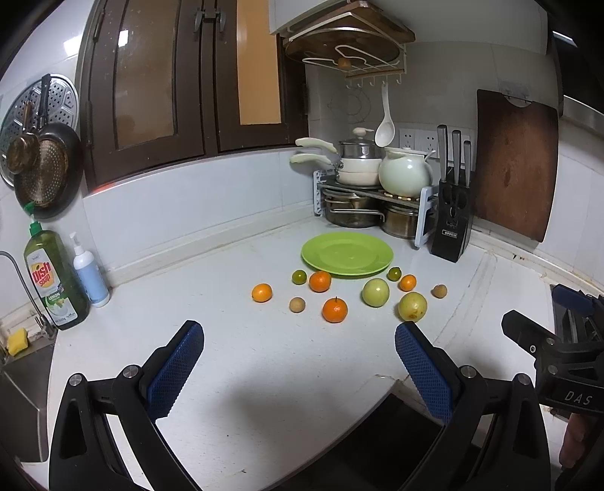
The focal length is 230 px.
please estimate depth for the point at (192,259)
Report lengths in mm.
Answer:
Approximately 579 mm.
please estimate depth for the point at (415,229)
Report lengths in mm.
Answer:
Approximately 615 mm.
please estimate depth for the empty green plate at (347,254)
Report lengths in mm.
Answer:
Approximately 557 mm.
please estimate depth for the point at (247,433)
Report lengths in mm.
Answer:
Approximately 198 mm.
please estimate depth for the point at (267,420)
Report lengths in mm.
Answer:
Approximately 215 mm.
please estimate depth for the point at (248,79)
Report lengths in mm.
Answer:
Approximately 577 mm.
